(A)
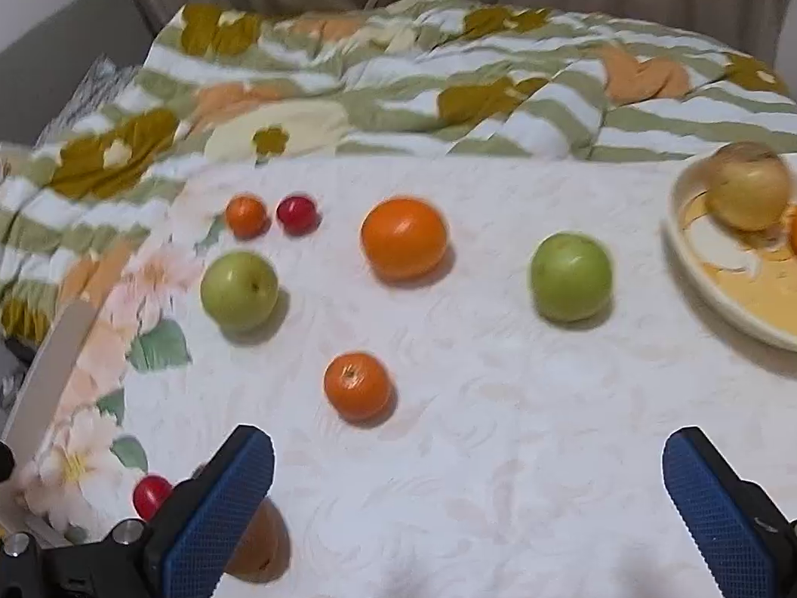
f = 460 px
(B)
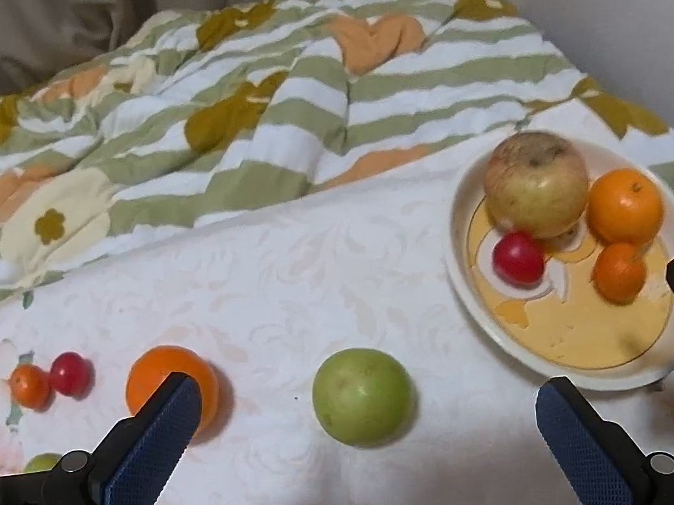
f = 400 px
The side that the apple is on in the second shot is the right.
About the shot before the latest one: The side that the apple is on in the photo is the right.
